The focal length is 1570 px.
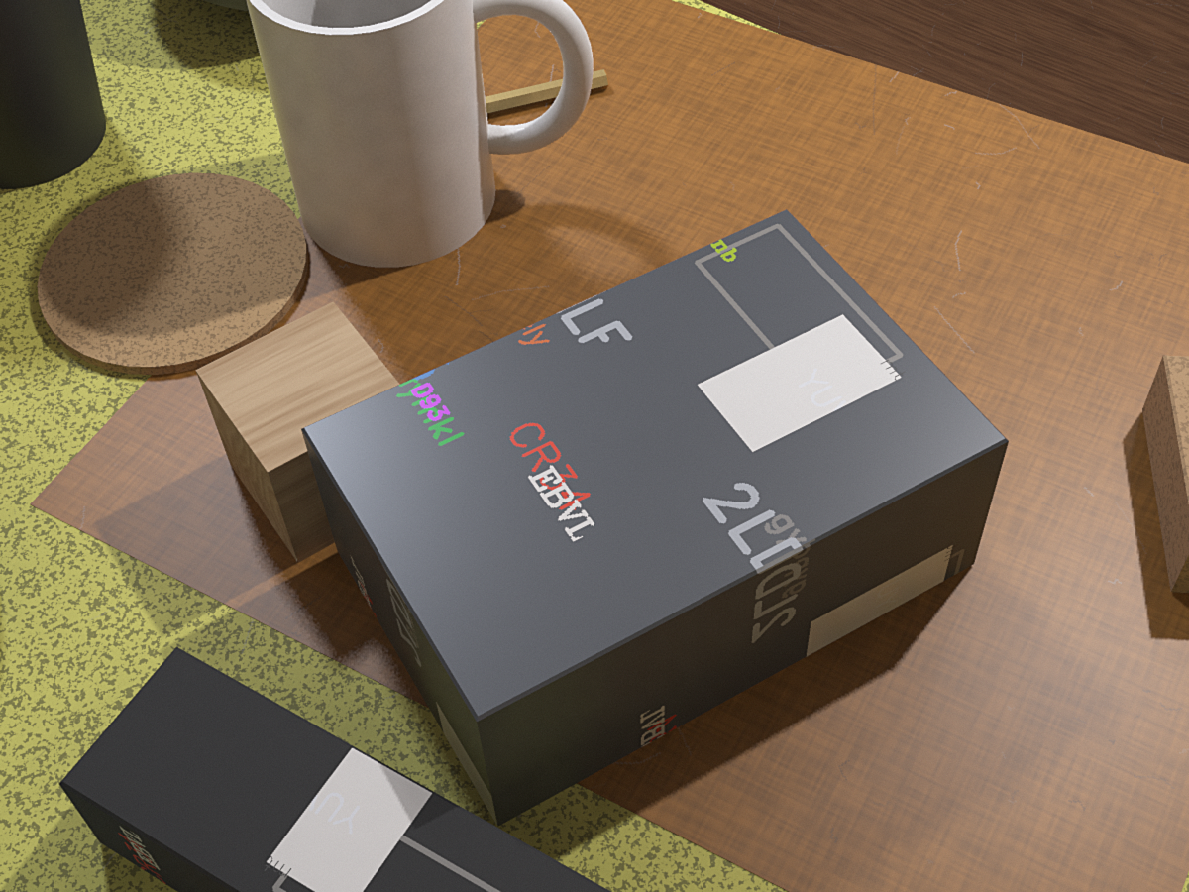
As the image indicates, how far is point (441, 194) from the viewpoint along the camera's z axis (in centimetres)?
52.1

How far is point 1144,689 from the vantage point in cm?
43.1

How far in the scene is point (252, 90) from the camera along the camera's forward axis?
1.964ft

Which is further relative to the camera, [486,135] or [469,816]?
[486,135]

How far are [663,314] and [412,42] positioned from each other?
0.379 ft

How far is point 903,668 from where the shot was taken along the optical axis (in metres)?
0.44

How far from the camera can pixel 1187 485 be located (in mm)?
439

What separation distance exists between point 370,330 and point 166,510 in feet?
0.30

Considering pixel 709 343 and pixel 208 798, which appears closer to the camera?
pixel 208 798

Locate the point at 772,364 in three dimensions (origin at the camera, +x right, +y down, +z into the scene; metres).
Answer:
(0.048, -0.022, 0.428)

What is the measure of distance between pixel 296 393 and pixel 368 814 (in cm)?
12.8

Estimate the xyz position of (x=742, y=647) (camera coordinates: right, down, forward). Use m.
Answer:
(0.039, 0.053, 0.414)

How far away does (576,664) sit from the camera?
37.3 centimetres

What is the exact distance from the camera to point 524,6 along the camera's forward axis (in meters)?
0.49

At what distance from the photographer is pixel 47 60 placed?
534 millimetres

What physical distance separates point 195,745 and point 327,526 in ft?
0.30

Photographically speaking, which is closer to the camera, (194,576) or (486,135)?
(194,576)
